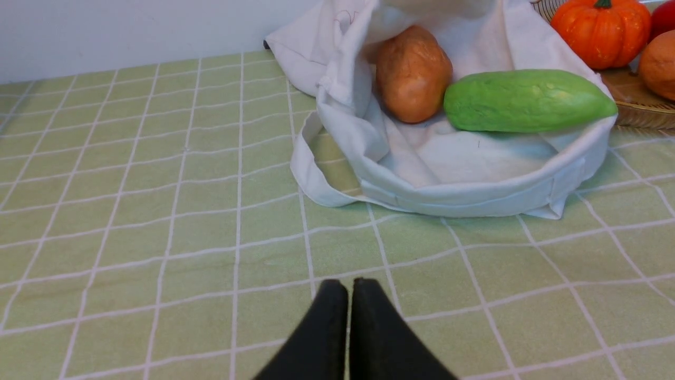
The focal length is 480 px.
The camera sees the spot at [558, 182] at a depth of 30cm.
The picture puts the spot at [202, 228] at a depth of 34cm.
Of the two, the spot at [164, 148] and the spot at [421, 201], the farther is the spot at [164, 148].
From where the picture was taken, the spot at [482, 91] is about 34cm away.
